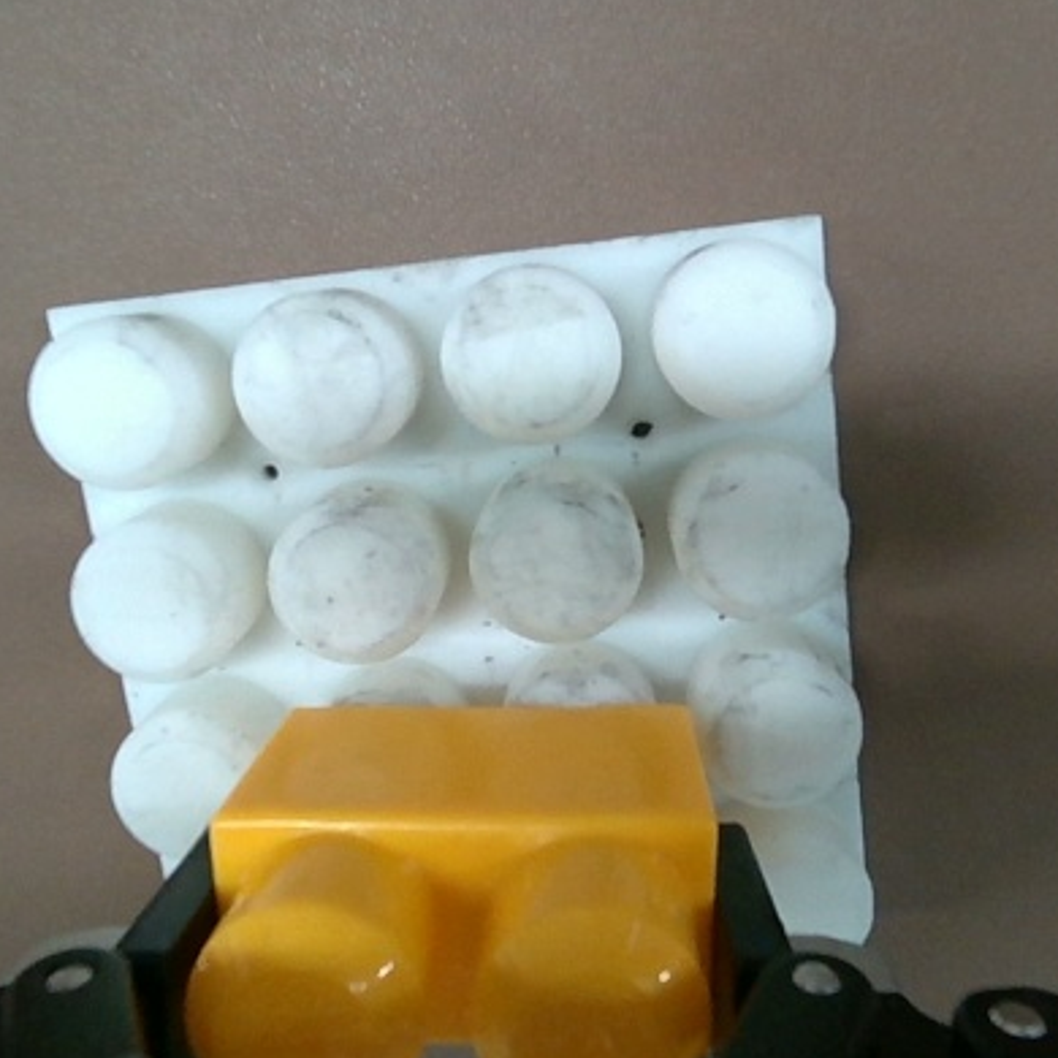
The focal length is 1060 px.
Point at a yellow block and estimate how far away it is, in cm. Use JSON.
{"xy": [489, 880], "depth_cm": 12.5}
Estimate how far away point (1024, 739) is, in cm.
18.9
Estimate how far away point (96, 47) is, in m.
0.170
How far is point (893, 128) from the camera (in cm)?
16.9
